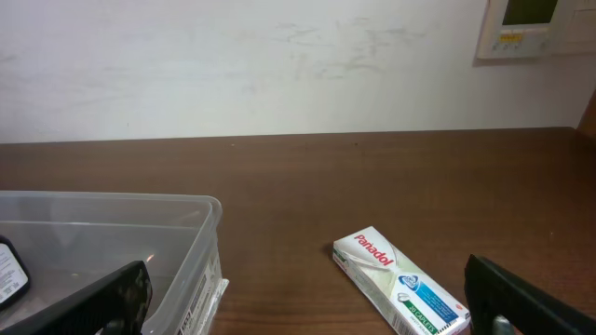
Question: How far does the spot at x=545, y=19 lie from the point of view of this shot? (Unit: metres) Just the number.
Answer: 0.511

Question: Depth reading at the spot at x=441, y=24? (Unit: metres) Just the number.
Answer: 0.522

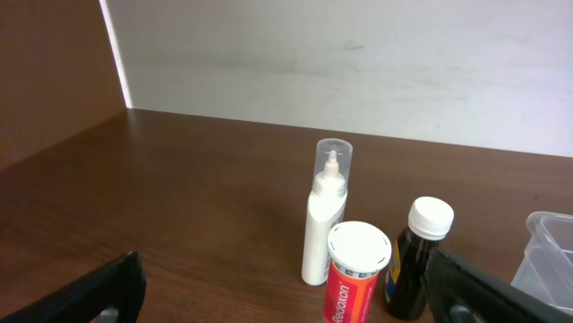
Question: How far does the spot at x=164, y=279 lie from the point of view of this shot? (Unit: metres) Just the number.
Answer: 0.289

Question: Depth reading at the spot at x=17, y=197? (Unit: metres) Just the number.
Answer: 0.400

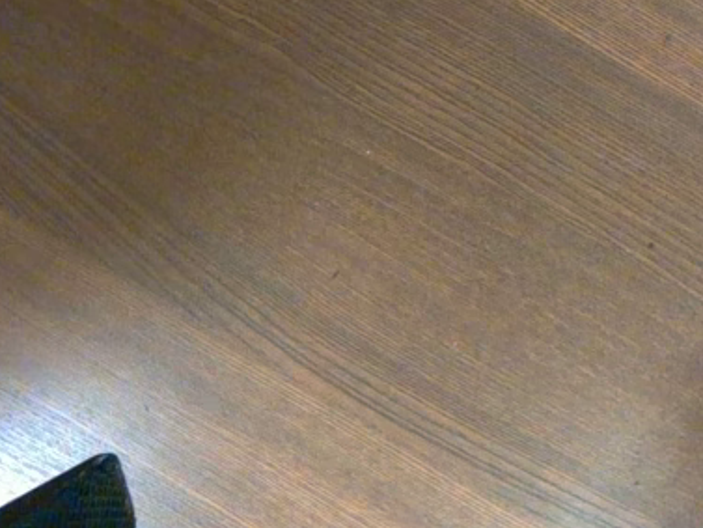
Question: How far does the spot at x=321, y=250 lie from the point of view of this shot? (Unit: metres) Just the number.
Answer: 0.394

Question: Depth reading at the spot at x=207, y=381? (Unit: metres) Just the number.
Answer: 0.405

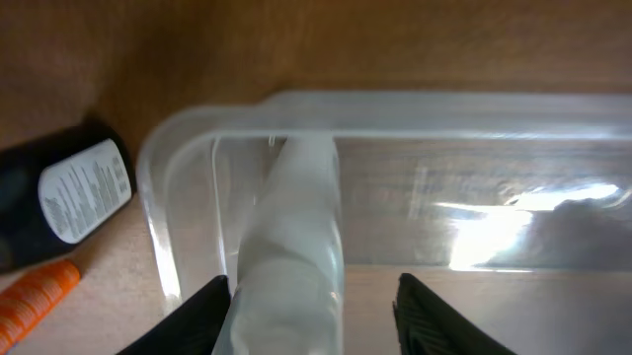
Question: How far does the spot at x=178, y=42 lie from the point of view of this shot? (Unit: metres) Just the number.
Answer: 0.160

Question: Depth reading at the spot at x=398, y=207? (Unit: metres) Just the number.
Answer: 0.193

